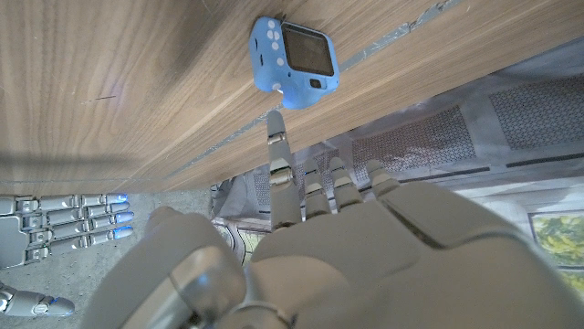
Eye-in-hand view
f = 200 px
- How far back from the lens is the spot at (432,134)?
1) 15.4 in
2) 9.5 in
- 1
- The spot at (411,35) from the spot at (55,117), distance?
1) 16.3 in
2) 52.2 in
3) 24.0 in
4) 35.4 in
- 1
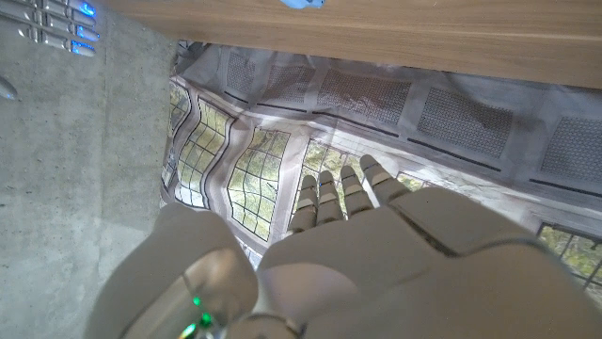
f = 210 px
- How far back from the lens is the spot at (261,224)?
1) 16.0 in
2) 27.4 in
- 2
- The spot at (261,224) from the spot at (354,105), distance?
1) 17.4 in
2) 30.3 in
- 1
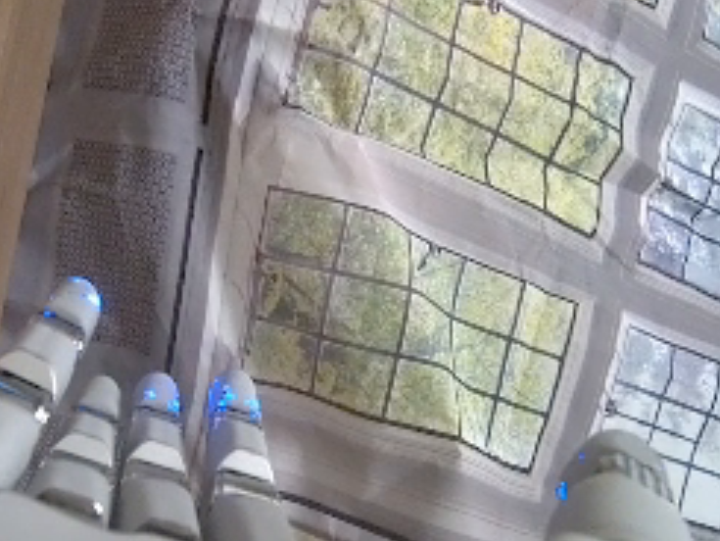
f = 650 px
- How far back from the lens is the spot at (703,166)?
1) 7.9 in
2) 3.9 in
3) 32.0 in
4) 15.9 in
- 3
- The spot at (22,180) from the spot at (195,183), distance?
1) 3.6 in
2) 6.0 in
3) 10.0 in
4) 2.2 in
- 2
